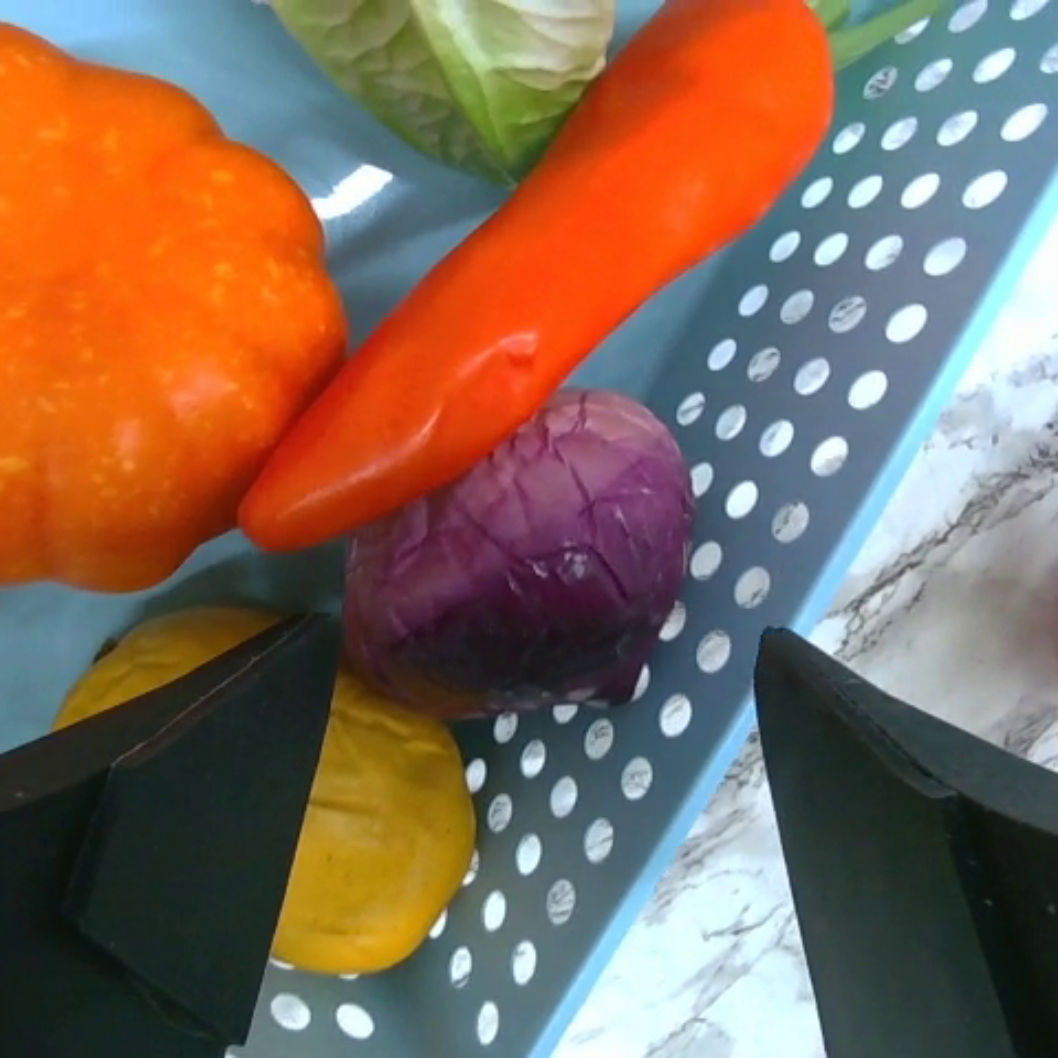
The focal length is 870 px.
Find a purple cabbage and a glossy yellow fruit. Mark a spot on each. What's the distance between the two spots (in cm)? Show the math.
Purple cabbage: pixel (516, 589), depth ≈ 14.2 cm
Glossy yellow fruit: pixel (384, 849), depth ≈ 16.8 cm
Difference across the image ≈ 5.9 cm
Depth difference = 16.8 - 14.2 = 2.6 cm
Straight-line distance = √(difference across the image² + depth difference²) = √(5.9² + 2.6²) = 6.4 cm
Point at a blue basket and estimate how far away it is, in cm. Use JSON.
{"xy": [801, 362], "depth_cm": 18.5}
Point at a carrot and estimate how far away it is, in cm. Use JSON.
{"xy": [708, 111], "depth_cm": 14.9}
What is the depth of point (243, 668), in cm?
11.5
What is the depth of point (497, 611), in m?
0.143
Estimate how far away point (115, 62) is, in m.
0.156
